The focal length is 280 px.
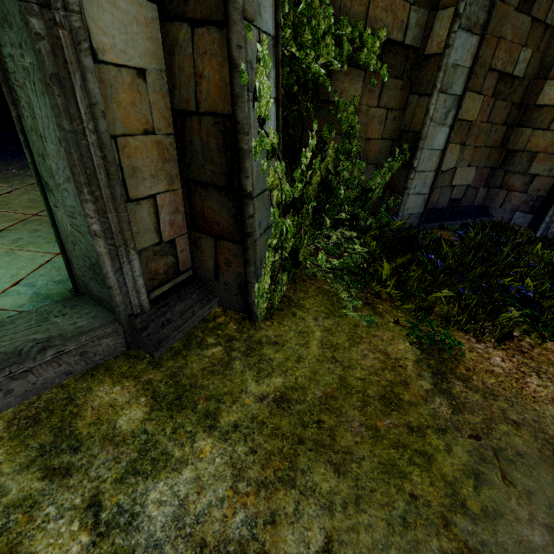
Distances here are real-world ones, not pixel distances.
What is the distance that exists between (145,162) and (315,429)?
244 centimetres

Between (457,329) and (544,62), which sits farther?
(544,62)

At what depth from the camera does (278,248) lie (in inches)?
112

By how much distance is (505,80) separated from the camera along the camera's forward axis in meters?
5.50

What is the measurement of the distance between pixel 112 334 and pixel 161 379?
572mm

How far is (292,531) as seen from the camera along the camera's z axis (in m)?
1.55

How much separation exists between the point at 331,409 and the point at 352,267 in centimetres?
173

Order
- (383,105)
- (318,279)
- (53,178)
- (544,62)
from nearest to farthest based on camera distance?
(53,178) < (318,279) < (383,105) < (544,62)

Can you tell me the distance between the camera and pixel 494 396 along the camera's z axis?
2369mm

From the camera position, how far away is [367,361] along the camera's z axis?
8.41ft

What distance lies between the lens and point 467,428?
2092 millimetres

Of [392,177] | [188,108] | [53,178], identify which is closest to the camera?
[53,178]

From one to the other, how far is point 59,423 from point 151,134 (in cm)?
224

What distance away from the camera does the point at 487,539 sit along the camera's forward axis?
154 centimetres

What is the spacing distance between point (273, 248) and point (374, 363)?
4.89 feet

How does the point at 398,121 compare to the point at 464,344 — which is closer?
the point at 464,344

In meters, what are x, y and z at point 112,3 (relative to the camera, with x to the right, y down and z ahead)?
(-1.02, -1.69, 1.71)

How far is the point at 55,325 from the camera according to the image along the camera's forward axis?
2.28 metres

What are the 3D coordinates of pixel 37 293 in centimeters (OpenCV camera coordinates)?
(-257, 17, 298)

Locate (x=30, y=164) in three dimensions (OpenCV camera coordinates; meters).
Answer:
(-1.82, -0.83, 2.04)

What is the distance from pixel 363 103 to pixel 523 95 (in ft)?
14.3

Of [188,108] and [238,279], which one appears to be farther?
[238,279]

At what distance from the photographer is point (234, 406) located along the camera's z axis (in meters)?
2.17
